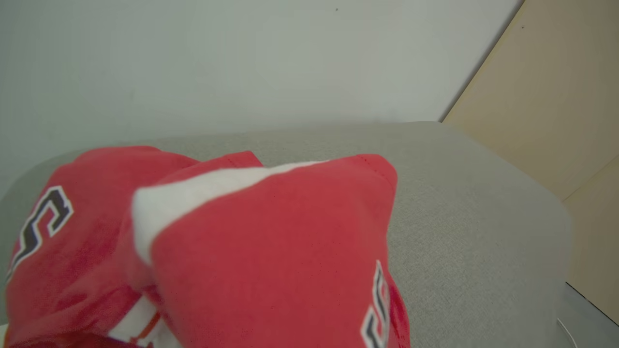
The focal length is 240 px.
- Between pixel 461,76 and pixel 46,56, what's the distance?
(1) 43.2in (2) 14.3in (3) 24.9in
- 1
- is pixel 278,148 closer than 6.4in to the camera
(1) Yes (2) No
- 2
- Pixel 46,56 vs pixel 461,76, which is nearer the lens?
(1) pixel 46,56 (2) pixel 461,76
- 1
